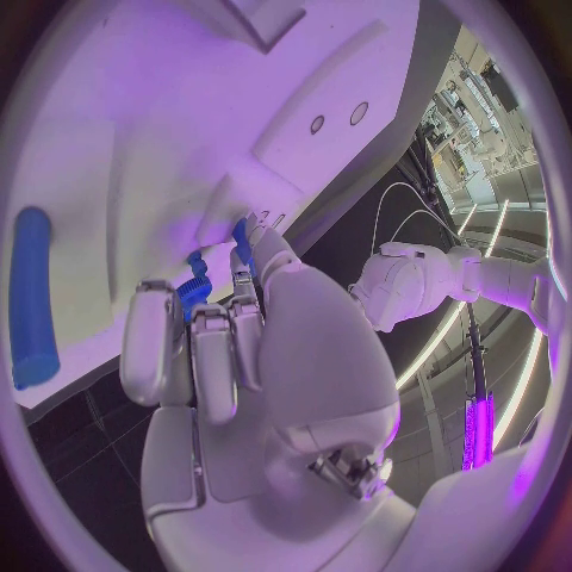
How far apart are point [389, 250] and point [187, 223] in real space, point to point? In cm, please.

26.3 cm.

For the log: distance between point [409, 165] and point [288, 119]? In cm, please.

72.9 cm.

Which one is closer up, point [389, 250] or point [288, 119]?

Point [288, 119].

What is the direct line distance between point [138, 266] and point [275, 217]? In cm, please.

13.6 cm.

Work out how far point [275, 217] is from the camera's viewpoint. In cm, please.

17.2 cm.

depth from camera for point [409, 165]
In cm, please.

46.3 cm.

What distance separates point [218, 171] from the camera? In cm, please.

8.0 cm.

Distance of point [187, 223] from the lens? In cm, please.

9.5 cm.

